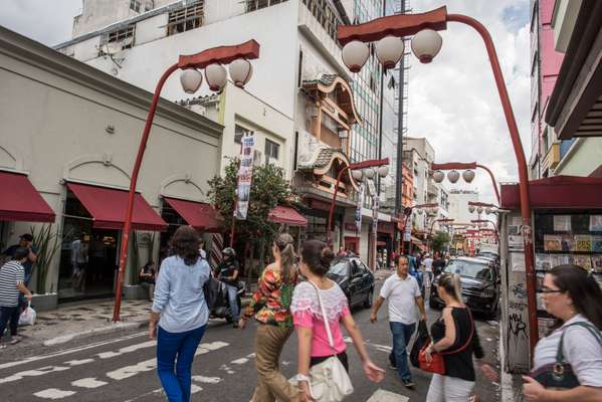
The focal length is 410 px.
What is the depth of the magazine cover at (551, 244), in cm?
616.8
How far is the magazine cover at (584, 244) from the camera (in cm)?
603.1
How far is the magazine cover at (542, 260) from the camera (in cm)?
618.4
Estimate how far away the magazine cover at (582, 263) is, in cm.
600.4
